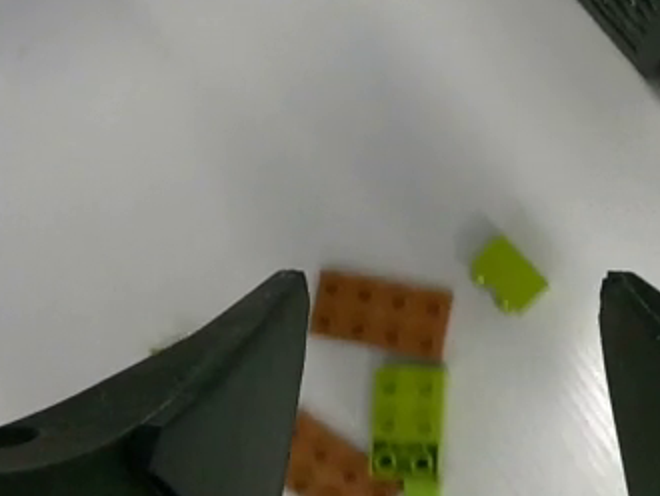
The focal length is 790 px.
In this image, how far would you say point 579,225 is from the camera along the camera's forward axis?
358mm

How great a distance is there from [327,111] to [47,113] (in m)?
0.15

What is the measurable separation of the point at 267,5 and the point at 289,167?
0.279ft

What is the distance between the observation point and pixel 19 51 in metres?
0.43

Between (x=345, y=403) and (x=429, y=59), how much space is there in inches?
6.67

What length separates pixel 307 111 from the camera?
39.3cm

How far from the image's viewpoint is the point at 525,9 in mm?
370

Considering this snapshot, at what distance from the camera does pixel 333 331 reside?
1.223 ft

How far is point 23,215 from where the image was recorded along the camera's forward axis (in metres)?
0.42

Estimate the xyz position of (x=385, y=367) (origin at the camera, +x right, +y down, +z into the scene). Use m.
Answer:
(0.027, 0.055, 0.375)

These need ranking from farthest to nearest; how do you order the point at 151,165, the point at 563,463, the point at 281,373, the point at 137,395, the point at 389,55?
the point at 151,165 → the point at 389,55 → the point at 563,463 → the point at 281,373 → the point at 137,395

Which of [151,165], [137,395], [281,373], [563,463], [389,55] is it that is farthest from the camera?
[151,165]

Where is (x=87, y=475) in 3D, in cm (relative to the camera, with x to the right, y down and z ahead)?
(-1.9, 1.8, 6.8)

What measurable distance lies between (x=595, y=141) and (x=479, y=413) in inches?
5.45

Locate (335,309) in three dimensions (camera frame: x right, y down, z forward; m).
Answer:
(0.003, 0.028, 0.373)

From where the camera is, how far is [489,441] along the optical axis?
1.189 ft

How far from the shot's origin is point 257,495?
118 mm

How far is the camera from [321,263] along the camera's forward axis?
1.267 ft

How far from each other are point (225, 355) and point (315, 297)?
0.28m

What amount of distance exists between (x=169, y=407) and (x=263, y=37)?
33.5cm

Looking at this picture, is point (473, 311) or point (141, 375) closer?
point (141, 375)

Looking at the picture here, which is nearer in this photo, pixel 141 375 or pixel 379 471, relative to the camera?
pixel 141 375

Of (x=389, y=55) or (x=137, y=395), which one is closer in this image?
(x=137, y=395)
